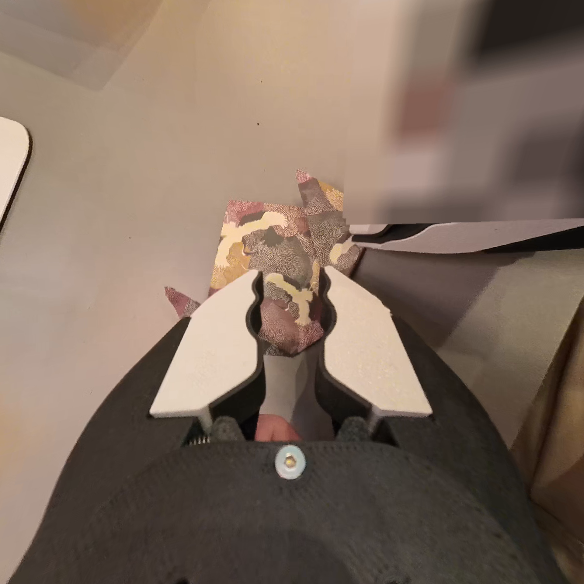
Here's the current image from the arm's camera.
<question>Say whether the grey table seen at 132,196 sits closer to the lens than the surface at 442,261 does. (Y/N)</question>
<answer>N.</answer>
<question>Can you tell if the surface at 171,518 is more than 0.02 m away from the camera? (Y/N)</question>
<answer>Y.</answer>
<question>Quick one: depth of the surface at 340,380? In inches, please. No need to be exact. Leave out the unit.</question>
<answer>3</answer>
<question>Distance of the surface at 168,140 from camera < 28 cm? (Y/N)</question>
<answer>Y.</answer>
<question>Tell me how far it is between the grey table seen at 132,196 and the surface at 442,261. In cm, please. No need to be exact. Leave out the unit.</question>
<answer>22</answer>
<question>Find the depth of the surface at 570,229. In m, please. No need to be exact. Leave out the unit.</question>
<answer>0.09</answer>
